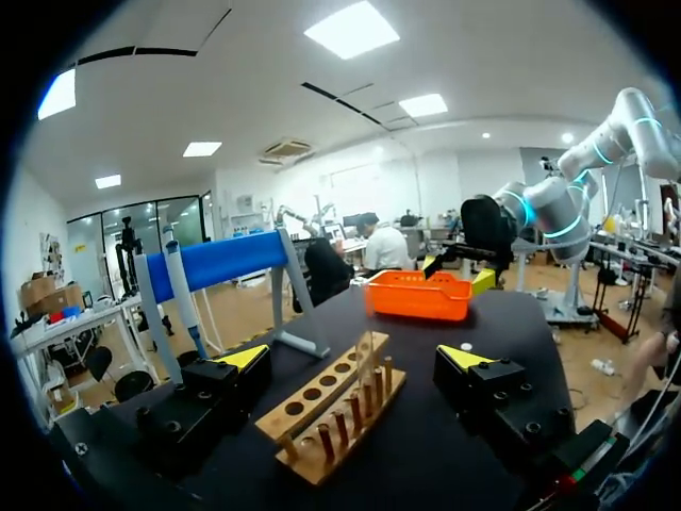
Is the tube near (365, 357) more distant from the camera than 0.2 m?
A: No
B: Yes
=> B
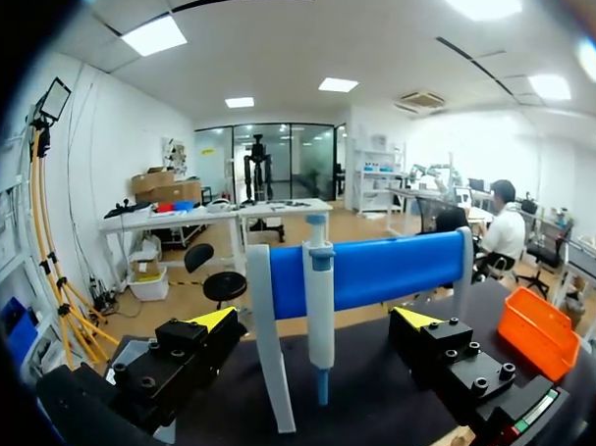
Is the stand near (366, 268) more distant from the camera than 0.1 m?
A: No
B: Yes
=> B
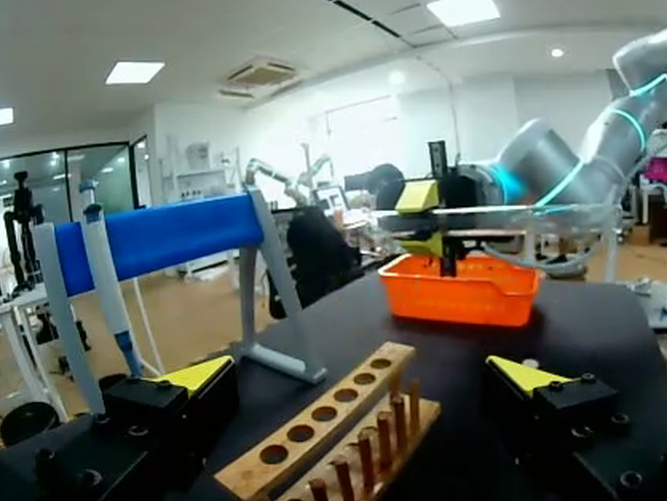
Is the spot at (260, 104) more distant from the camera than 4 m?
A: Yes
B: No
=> A
